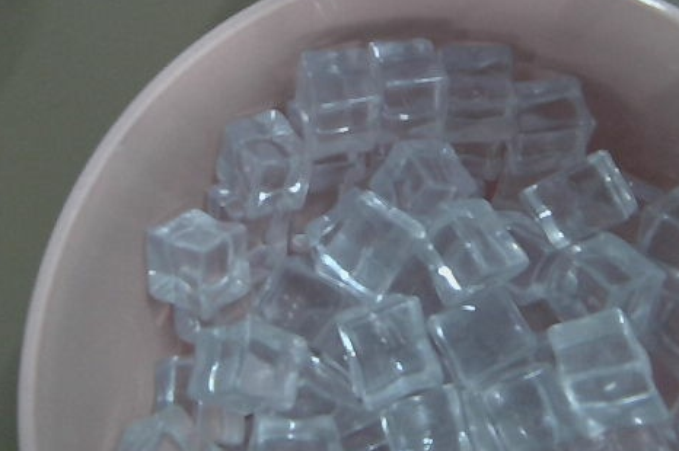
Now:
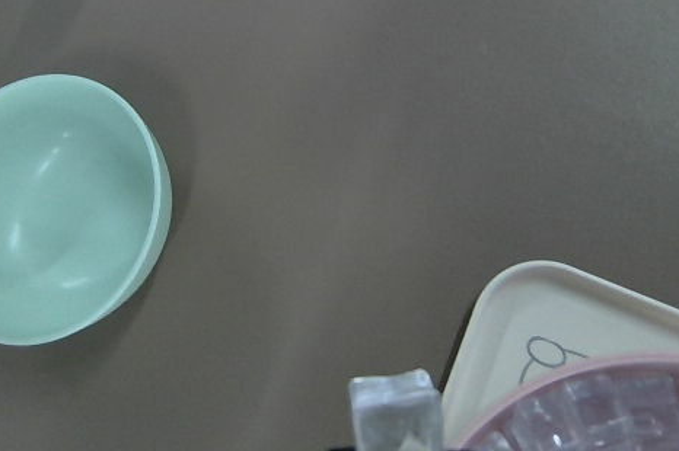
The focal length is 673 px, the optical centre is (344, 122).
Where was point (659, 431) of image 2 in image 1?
[482, 117]
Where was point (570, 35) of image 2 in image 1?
out of view
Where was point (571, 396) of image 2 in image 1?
[377, 53]
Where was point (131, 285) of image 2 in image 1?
out of view
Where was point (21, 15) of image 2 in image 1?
out of view
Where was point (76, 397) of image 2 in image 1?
out of view
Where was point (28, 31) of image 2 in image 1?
out of view
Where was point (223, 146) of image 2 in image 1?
out of view
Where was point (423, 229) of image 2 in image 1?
out of view
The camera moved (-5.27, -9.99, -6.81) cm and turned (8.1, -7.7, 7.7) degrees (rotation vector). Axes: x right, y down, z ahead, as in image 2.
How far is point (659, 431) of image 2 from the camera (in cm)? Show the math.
Same point in image 1: (482, 117)
Lens distortion: small
With the camera's turn undone = (482, 117) rotated by (-8.1, 7.7, -7.7) degrees = (585, 188)
Parallax in y = 188 - 431 = -243 px
Pixels from centre = 188 - 122 = 66 px
Depth = (focal length * move down - pixels from centre * move ahead) / parallax = (673 * (-9.99) - 66 * (-6.81)) / (-243) = (-6723.27 - (-449.46)) / (-243) = -6273.81 / (-243) = 25.8 cm
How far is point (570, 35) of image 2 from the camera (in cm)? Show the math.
Same point in image 1: out of view, so can't triangulate
Estimated depth ≈ 36.1 cm
